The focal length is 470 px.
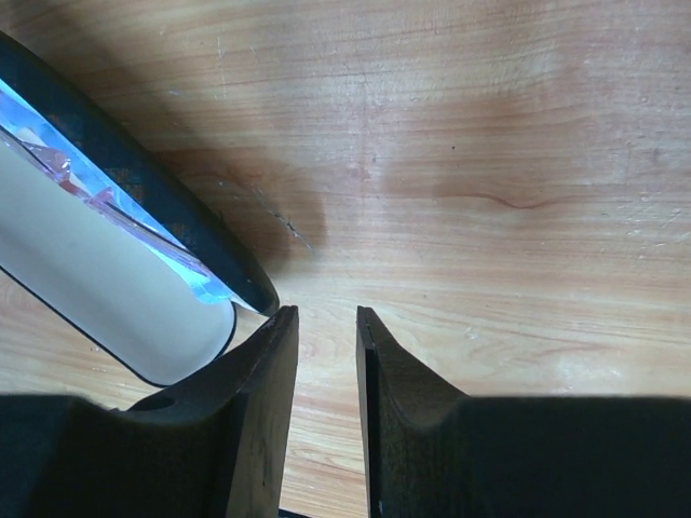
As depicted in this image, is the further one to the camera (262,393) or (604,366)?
(604,366)

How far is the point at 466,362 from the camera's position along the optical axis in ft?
0.685

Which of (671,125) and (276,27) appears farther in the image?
(276,27)

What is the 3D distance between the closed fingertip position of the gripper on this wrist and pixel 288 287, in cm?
7.5

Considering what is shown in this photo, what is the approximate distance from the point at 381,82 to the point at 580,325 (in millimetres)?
119

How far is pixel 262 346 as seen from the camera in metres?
0.106

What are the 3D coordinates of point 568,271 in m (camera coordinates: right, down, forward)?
(0.082, 0.005, 0.170)

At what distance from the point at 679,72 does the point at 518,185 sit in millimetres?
53

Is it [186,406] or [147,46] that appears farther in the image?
[147,46]

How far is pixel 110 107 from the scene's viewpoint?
0.200 meters

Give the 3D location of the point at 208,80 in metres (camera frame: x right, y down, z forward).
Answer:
(-0.053, -0.069, 0.178)

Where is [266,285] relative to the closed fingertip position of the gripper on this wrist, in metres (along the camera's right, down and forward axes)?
(-0.024, -0.009, 0.029)

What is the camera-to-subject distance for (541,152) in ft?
0.497

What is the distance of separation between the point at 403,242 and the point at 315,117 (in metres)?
0.059

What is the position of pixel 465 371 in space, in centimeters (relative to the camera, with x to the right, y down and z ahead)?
(5.5, 5.1, 21.2)

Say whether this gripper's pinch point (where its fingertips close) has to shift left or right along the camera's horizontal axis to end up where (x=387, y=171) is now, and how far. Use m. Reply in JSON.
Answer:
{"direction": "right", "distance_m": 0.022}

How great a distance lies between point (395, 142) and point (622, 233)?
0.083m

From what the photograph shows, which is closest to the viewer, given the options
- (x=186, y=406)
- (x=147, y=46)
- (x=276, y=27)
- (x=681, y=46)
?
(x=186, y=406)

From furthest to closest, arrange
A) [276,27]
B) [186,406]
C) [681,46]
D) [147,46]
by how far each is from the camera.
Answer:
[147,46]
[276,27]
[681,46]
[186,406]

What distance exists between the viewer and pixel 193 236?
0.164 metres

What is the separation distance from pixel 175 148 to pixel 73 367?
0.223 meters

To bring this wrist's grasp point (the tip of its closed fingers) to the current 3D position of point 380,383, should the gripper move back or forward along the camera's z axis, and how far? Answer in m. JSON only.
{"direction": "back", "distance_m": 0.063}

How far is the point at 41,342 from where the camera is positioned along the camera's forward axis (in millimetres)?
332

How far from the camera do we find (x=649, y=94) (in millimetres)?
133

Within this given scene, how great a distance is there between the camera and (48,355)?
13.36 inches

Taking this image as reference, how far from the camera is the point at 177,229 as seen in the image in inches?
6.41

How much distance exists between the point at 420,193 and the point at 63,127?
0.127 metres
